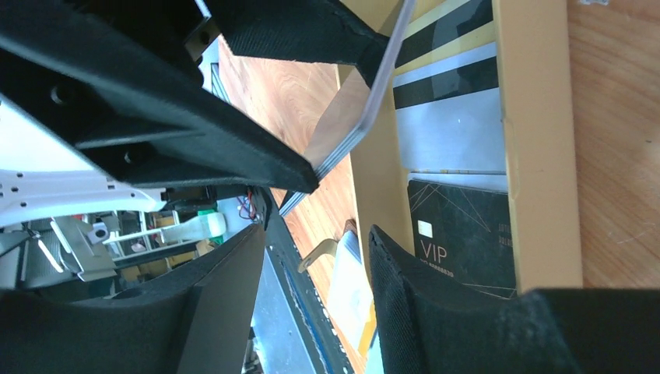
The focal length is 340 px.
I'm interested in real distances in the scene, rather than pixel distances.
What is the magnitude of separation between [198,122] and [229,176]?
0.081ft

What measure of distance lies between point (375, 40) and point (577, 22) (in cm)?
7.2

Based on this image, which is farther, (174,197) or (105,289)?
(105,289)

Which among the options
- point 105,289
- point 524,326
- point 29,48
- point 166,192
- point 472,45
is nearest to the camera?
point 524,326

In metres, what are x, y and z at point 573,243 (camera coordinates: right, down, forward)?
(0.087, 0.021, 0.117)

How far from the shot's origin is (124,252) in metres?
4.158

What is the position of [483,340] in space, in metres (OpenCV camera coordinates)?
(0.020, 0.019, 0.042)

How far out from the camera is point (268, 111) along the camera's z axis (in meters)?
0.448

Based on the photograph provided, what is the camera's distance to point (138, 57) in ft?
0.280

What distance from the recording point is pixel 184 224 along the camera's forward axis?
0.901 m

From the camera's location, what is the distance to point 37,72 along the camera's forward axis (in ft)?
0.314

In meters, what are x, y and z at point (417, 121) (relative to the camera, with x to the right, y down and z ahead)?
(0.050, -0.035, 0.185)

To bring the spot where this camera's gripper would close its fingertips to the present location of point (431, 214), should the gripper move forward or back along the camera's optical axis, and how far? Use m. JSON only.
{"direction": "forward", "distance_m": 0.035}

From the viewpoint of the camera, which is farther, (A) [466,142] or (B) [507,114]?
(A) [466,142]

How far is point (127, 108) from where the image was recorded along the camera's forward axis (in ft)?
0.334

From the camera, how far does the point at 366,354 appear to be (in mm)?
283

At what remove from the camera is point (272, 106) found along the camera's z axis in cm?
42.7

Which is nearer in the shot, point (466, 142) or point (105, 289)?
point (466, 142)

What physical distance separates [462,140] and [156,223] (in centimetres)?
467.1

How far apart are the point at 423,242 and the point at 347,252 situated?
0.295 ft

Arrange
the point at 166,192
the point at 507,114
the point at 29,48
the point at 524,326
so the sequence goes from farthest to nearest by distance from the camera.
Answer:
1. the point at 166,192
2. the point at 507,114
3. the point at 29,48
4. the point at 524,326

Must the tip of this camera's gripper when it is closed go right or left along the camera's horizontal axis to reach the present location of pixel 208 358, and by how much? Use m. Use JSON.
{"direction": "left", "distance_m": 0.021}

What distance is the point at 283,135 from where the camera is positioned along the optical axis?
1.349 feet

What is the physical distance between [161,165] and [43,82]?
0.133 feet

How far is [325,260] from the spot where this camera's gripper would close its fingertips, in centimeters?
22.2

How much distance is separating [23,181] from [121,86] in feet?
1.363

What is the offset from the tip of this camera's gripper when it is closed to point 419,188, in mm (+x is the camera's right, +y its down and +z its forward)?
(58, -17, 40)
